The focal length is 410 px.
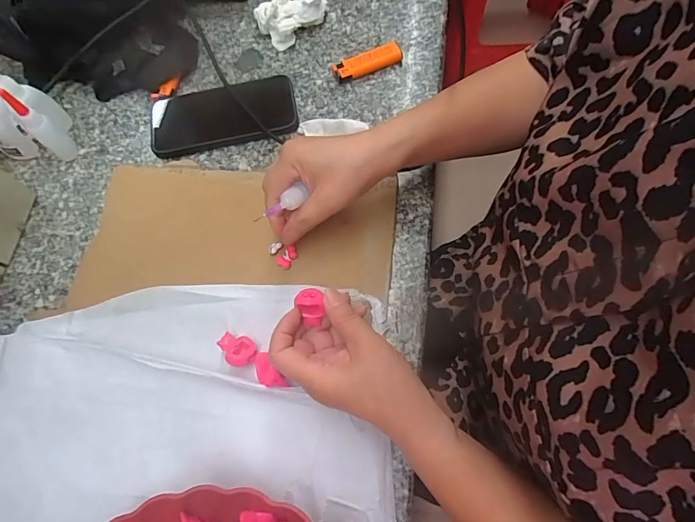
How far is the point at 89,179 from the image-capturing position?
1.494 feet

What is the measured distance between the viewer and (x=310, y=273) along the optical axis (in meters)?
0.379

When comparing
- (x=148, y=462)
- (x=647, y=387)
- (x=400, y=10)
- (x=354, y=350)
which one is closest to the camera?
(x=647, y=387)

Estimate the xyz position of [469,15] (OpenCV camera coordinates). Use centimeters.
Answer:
(36.0, -72.0, 119.7)

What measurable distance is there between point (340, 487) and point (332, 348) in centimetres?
10.2

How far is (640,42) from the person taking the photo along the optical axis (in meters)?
0.229

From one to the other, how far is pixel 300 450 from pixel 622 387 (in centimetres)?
22.6

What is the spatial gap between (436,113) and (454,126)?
0.020m

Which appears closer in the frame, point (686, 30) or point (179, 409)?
point (686, 30)

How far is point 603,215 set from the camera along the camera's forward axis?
206mm

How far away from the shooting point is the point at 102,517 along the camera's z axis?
30.0 centimetres

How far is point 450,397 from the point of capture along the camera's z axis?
0.450 metres

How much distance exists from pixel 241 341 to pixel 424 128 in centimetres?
23.4

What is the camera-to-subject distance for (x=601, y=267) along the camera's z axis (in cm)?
20.7

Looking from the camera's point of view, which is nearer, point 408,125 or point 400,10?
point 408,125

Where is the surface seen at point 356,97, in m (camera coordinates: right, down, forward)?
(0.011, -0.188, 0.467)

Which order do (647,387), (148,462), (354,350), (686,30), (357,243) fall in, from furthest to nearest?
(357,243)
(148,462)
(354,350)
(686,30)
(647,387)

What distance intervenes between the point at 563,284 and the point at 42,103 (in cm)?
54.0

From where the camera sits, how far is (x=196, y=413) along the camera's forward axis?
331mm

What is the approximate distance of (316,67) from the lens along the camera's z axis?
1.611 ft

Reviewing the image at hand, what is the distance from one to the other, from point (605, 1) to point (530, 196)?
11.4 cm

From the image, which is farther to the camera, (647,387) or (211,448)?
(211,448)

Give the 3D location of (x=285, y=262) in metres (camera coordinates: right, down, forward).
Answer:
(-0.057, 0.001, 0.379)
